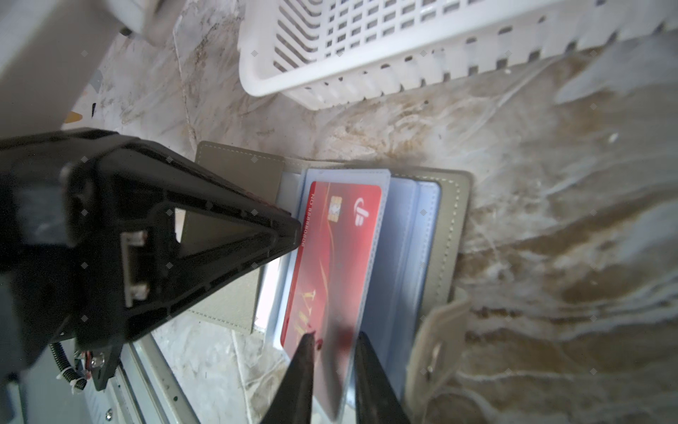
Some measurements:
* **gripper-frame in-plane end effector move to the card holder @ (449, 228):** Right: 0.047 metres, up: 0.038 metres.
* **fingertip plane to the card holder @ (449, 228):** 0.023 metres.
